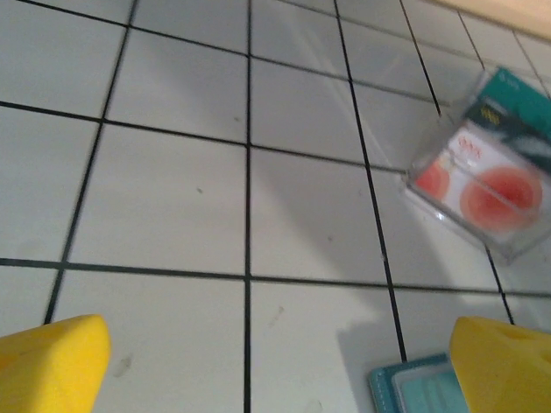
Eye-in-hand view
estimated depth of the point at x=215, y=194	227 mm
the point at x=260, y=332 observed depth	195 mm
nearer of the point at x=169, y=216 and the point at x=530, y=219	the point at x=169, y=216
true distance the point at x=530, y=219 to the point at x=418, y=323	122 mm
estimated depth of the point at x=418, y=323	229 mm
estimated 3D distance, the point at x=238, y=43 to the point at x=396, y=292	245 mm
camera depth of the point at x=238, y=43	307 mm
